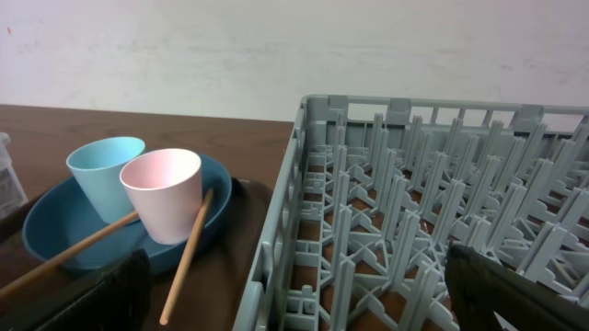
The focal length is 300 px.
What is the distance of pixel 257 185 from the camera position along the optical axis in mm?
423

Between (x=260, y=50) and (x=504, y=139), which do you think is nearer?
(x=504, y=139)

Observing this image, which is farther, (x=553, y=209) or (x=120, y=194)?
(x=553, y=209)

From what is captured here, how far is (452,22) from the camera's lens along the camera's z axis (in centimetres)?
49.9

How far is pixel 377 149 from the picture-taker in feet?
1.407

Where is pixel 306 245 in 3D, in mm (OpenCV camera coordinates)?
(15, 84, 310)

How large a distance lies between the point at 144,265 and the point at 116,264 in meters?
0.012

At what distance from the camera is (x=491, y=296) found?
0.070 metres

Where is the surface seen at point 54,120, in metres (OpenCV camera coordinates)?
(-0.500, -0.091, 0.624)

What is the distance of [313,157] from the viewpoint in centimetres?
47.2

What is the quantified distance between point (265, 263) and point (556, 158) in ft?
1.427

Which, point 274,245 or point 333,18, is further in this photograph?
point 333,18

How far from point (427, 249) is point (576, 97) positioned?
0.484 metres

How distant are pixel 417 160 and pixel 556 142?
0.212m

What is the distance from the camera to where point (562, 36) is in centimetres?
48.8

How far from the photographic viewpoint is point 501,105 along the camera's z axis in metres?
0.430

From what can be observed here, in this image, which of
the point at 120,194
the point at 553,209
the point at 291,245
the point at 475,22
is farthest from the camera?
the point at 475,22

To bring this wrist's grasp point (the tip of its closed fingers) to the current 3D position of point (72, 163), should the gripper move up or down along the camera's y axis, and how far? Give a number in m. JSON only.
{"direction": "up", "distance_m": 0.036}

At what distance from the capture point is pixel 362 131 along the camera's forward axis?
1.543 feet

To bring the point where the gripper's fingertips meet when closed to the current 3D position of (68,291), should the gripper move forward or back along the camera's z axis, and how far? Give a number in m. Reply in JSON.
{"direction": "back", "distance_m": 0.027}

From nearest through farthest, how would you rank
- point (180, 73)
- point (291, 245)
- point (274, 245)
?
1. point (274, 245)
2. point (291, 245)
3. point (180, 73)

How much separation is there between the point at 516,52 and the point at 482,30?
0.242ft

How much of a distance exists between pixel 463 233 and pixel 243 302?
0.261 m

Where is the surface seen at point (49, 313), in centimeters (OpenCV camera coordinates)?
(-4.9, 3.0, 6.0)

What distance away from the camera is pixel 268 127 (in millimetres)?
604

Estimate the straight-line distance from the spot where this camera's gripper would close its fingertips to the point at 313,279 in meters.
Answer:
0.203

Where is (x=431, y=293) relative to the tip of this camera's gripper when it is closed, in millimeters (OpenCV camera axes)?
(97, 55, 111)
